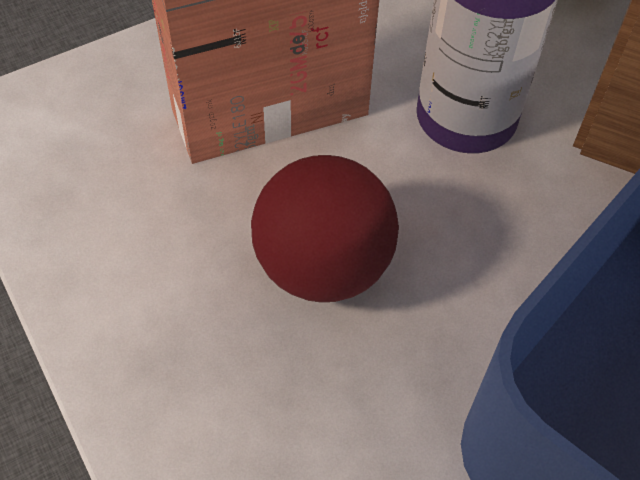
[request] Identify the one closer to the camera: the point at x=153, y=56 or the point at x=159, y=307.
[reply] the point at x=159, y=307
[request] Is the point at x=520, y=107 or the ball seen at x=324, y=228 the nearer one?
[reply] the ball seen at x=324, y=228
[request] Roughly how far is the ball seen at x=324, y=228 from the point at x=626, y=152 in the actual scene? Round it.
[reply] around 7 in
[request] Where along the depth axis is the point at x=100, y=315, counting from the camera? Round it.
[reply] around 17 in
